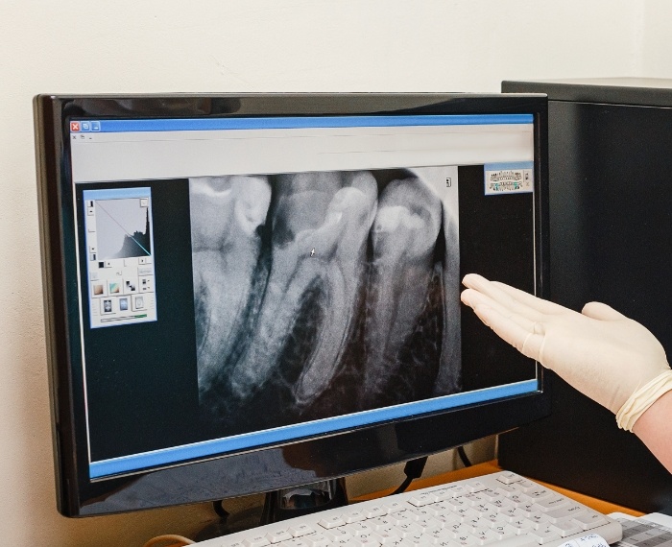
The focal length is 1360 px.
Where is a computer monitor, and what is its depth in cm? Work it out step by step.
Position in the image: (280, 286)
Opposite edges: (50, 344), (545, 217)
Size in the image = √((545 - 50)² + (344 - 217)²) = 511 px
True size ≈ 43.8 cm
Depth = focal length × true size / size in the image = 1360 × 43.8 / 511 = 116.6 cm
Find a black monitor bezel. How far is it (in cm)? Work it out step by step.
Position in the image: (302, 450)
Opposite edges: (49, 339), (548, 273)
Size in the image = √((548 - 49)² + (339 - 273)²) = 503 px
True size ≈ 41.7 cm
Depth = focal length × true size / size in the image = 1360 × 41.7 / 503 = 112.7 cm
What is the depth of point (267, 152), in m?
1.146
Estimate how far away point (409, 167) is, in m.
1.216
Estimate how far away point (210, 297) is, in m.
1.135
